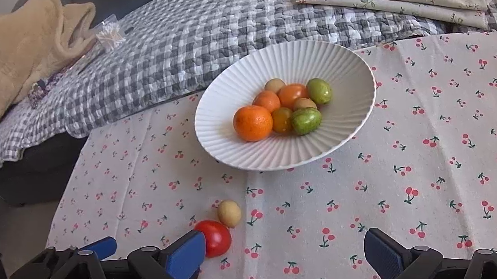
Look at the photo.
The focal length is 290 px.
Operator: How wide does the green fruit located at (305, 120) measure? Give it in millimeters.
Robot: 32 mm
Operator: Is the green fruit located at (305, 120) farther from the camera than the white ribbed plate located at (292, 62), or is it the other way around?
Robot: The white ribbed plate
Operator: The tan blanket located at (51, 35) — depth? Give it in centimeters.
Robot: 72.9 cm
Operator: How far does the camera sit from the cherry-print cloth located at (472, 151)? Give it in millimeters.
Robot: 257 mm
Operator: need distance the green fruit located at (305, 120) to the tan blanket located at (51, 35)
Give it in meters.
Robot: 1.066 m
